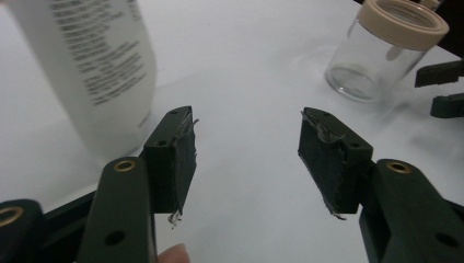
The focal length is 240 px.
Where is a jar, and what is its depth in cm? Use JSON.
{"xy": [396, 30], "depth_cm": 21.5}
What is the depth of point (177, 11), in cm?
34.9
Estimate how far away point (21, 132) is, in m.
0.186
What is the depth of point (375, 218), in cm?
7.1
